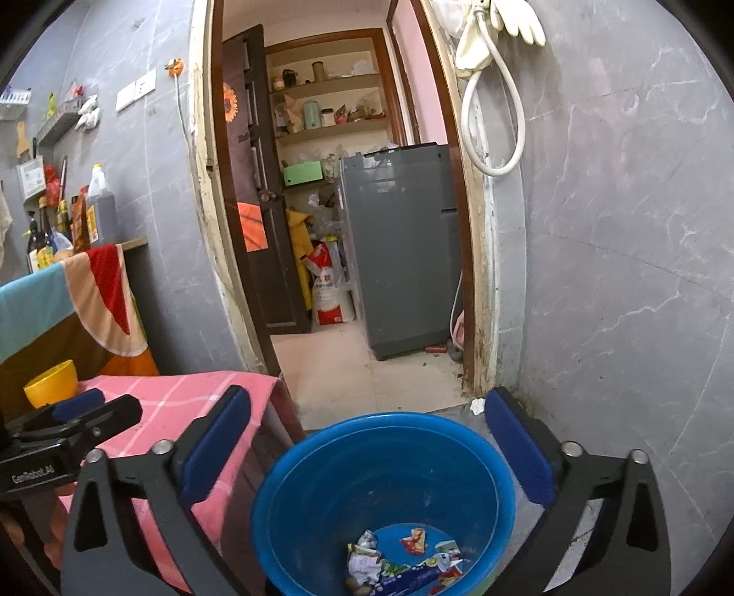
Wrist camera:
(1) distance from pixel (525, 245) to pixel (547, 261)? (in centimetres)
Solution: roughly 10.3 cm
(2) From where the camera is, is the blue bucket at pixel (381, 495) the more distant one compared to pixel (335, 403)? Yes or no?
Solution: no
(3) So how far away from us is pixel (443, 270) in this picture? (in centimetres)
Solution: roughly 111.5 cm
(4) Does pixel (525, 245) appear deeper in the image than pixel (374, 523)? Yes or no?
Solution: yes
(5) What is the distance between the camera and pixel (525, 125)? (in centimetres)
Solution: roughly 47.7 cm
(6) Guess how far pixel (547, 261) is from the lens. (in centimetres)
Solution: roughly 60.1 cm
